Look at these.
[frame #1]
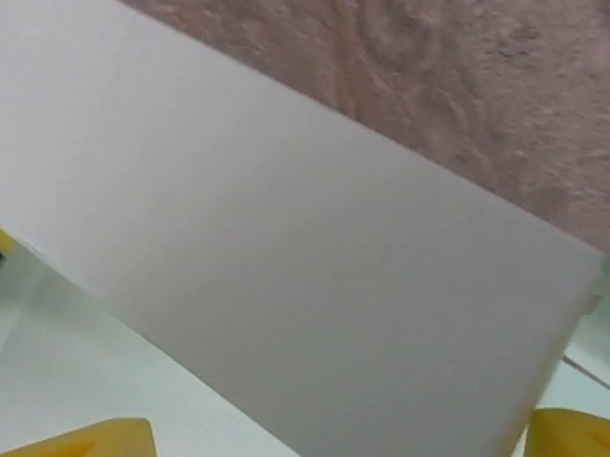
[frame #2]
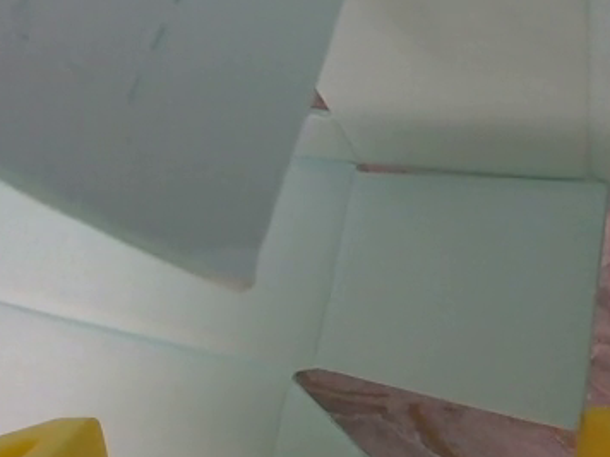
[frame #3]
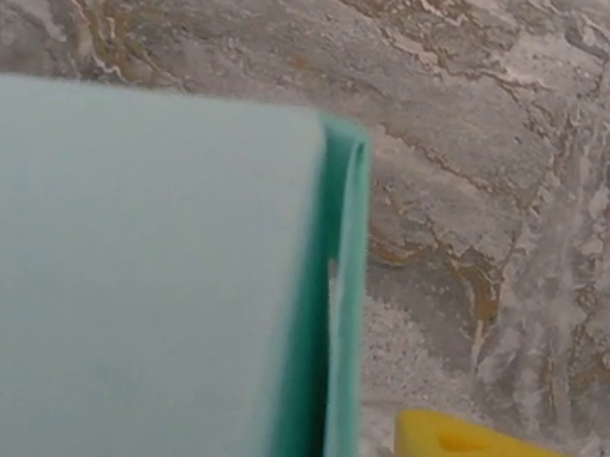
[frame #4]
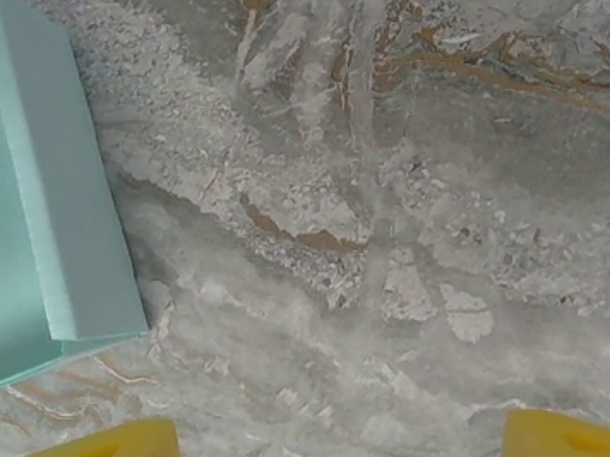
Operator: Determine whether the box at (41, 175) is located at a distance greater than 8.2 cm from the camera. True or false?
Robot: true
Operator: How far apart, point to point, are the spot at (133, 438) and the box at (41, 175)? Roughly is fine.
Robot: 10 cm
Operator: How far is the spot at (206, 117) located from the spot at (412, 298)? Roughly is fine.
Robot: 8 cm
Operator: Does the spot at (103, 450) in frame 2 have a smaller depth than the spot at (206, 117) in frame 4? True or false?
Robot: true
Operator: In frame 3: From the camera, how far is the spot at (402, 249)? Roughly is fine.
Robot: 27 cm
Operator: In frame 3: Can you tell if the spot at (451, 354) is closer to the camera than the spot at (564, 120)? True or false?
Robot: true
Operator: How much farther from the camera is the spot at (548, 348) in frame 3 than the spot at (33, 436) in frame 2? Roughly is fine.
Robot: 19 cm
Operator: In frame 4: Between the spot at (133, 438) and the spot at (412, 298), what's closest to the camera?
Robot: the spot at (133, 438)
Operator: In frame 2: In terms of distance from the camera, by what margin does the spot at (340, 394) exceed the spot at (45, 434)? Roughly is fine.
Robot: 10 cm
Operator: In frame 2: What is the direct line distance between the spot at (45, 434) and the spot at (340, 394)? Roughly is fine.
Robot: 11 cm
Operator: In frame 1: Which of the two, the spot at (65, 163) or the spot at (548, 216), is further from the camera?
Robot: the spot at (548, 216)
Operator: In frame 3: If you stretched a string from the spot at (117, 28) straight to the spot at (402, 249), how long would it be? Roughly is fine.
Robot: 15 cm
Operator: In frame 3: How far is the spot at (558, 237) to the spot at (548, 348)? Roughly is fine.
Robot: 5 cm
